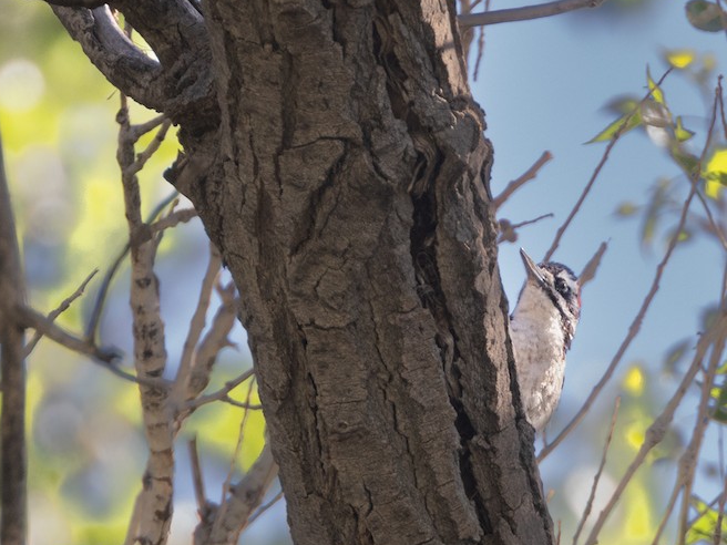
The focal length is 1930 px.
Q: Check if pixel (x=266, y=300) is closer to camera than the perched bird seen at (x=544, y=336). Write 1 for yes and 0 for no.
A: 1
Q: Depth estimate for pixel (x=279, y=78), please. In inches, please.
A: That's 31.7 in.
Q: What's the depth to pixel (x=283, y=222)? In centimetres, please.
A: About 82.5 cm.
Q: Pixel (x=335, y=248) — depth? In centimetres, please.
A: Roughly 82.4 cm from the viewpoint.
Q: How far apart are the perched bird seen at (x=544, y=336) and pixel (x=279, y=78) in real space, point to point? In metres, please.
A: Just about 0.524 m.
